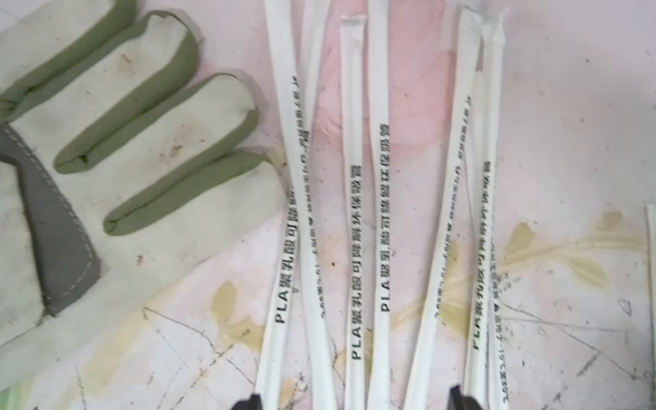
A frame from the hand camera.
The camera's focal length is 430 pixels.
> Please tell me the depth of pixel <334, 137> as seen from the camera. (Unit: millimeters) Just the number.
232
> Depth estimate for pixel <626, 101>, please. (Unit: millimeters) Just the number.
248
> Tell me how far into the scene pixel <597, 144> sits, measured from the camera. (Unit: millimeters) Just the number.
244
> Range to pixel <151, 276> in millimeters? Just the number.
214
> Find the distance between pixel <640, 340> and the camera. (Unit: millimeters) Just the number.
233
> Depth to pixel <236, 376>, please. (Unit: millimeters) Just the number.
216
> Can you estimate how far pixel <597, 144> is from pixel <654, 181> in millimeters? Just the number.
41
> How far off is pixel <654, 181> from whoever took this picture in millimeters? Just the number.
244
